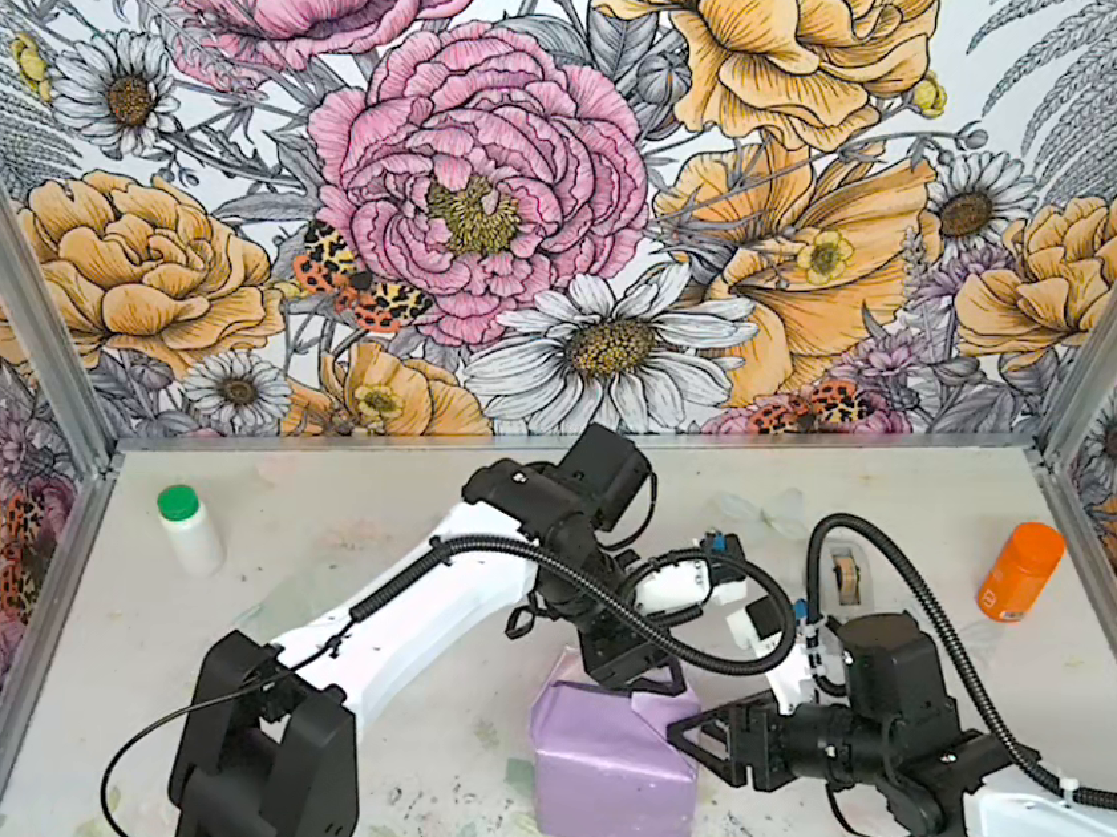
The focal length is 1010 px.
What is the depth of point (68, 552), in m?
1.201
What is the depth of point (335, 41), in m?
0.920
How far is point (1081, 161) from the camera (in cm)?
101.7
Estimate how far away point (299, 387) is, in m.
1.235
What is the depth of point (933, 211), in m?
1.058
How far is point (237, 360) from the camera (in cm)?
119.5
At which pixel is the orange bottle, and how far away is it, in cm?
(1024, 563), 101.8 cm
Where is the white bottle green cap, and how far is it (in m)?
(186, 522), 1.055 m
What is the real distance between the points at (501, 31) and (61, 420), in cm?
68.8
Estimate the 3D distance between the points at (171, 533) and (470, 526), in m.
0.534
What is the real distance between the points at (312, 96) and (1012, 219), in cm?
72.6
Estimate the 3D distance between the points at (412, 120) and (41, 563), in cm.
65.5
